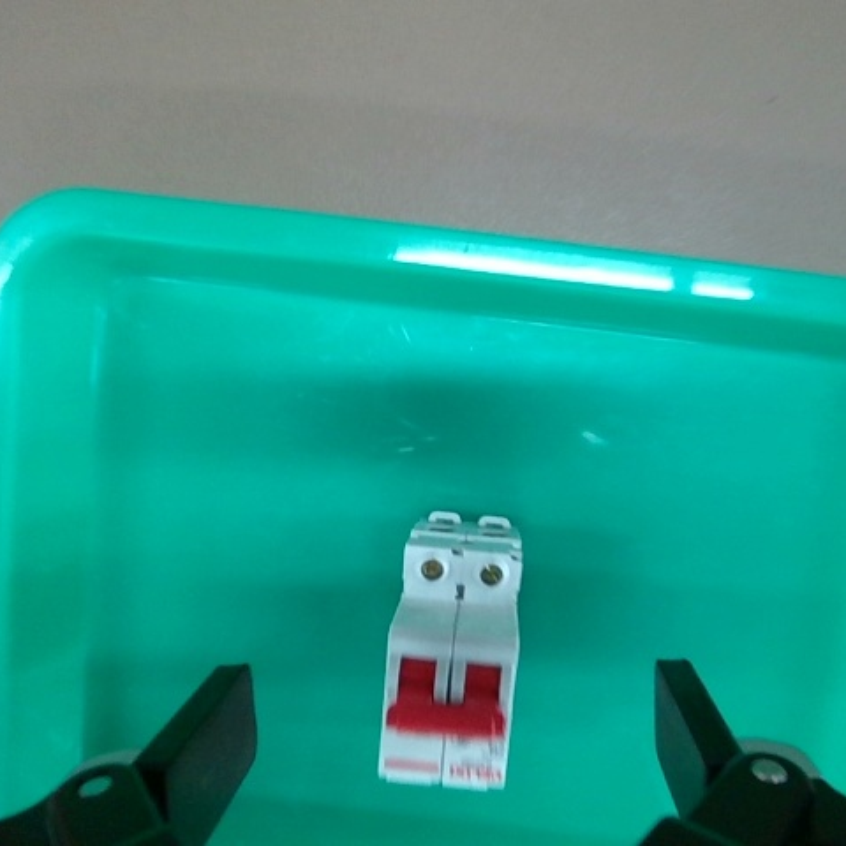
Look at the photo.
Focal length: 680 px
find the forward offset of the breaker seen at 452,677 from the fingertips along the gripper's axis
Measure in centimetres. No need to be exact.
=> 2 centimetres
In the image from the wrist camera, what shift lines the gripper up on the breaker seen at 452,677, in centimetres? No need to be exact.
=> 0 centimetres left, 1 centimetre down
